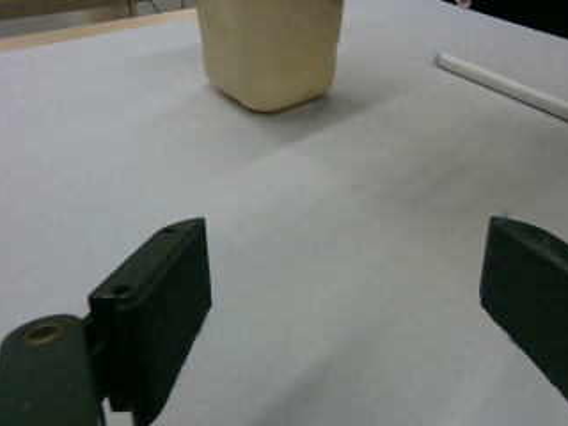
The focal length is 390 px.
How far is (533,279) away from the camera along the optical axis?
77 mm

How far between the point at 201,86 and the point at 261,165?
0.387 feet

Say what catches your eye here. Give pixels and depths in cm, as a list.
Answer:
- white stick [512, 86]: 32.4 cm
- cup [268, 48]: 24.4 cm

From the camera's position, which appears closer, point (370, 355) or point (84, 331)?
point (84, 331)

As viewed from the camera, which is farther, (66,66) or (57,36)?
(57,36)

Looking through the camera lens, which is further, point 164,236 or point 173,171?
point 173,171

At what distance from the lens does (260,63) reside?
0.825ft

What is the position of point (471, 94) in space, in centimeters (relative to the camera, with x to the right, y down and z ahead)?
(16.7, -10.6, 33.0)

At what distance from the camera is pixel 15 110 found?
279 millimetres

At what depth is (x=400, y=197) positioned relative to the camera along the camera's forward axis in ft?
0.74

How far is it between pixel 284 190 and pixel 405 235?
0.07m

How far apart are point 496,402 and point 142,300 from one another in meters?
0.14

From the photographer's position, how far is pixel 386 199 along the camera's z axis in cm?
22.3

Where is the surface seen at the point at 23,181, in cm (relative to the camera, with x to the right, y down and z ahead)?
(-14.3, -1.7, 22.5)

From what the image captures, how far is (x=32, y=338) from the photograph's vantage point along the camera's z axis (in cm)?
6.5

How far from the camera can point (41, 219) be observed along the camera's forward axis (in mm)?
204

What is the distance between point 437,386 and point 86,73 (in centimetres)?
33.8

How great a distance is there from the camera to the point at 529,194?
0.23m
